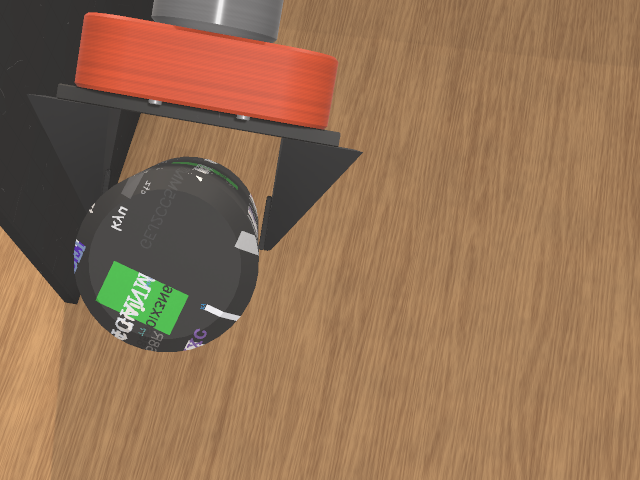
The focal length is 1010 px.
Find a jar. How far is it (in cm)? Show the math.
Location: (170, 255)
Edge pixels: (74, 254), (258, 254)
Span in the image = 258 - 74 = 184 px
Real span ≈ 6.2 cm
Depth = focal length × real span / span in the image = 1010 × 6.2 / 184 = 34.0 cm
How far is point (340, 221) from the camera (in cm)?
152.6
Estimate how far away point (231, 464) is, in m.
1.378
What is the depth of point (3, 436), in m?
1.428
